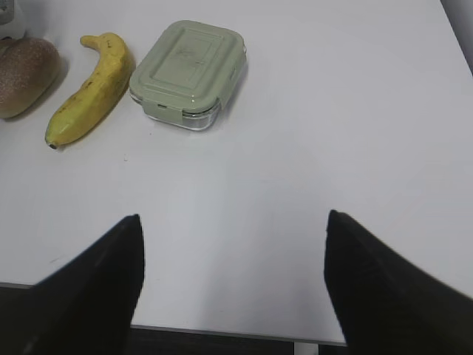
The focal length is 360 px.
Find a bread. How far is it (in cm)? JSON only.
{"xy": [30, 61], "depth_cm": 40.7}
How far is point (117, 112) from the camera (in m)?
0.44
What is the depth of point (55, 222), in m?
0.36
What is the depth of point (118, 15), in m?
0.54
